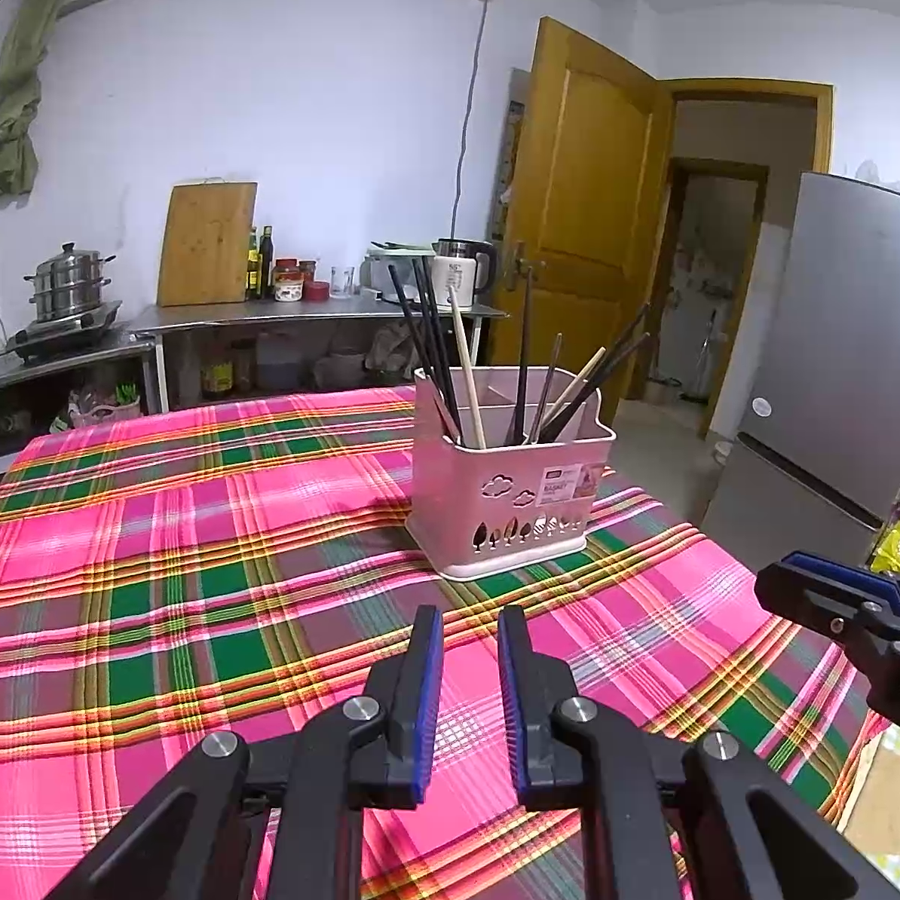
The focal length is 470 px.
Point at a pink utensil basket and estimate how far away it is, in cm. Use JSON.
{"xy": [490, 511], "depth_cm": 34.0}
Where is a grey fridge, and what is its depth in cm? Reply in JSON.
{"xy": [846, 399], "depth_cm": 81.7}
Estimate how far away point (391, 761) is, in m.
0.068
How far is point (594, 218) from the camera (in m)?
1.566
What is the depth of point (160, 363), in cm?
100.1
